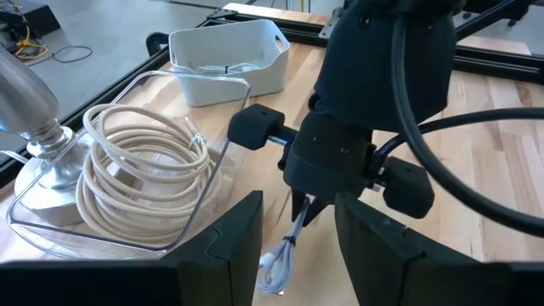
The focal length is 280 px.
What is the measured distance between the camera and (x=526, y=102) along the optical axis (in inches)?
19.79

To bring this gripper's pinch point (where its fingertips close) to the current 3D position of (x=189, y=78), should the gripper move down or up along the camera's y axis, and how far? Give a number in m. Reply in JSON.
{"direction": "up", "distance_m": 0.148}

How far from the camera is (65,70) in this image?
2354 mm

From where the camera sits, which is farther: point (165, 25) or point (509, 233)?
point (165, 25)

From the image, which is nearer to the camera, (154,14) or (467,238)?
(467,238)

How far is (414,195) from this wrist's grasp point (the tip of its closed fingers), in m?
0.132

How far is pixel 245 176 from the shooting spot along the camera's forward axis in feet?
1.312

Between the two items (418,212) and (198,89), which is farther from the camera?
(198,89)

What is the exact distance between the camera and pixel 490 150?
0.420 meters

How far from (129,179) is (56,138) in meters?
0.096

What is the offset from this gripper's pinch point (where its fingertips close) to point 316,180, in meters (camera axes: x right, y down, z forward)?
(0.020, -0.002, 0.085)

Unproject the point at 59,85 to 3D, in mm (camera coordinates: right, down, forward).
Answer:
(-1747, -570, 2208)

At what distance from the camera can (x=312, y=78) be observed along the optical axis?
571mm

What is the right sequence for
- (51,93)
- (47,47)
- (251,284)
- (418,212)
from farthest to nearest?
(47,47) > (51,93) > (418,212) > (251,284)

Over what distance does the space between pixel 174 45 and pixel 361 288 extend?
0.536 m

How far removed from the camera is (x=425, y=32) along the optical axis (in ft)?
0.463

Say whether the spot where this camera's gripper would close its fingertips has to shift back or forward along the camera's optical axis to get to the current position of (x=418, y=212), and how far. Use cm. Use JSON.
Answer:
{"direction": "forward", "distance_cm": 9.5}

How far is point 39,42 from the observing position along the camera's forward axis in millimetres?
2727

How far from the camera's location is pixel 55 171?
0.346 metres

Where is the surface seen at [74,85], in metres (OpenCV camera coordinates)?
(-1.622, -0.570, 2.207)

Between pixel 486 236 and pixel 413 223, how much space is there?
8.3cm

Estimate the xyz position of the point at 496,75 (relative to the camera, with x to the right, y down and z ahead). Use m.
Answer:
(0.453, -0.164, 0.554)

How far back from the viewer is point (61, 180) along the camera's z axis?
34.2cm

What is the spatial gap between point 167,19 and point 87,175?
3.421m

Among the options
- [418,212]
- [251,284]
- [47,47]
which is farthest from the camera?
[47,47]

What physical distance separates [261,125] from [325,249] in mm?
175

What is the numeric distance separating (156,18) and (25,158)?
335.3cm
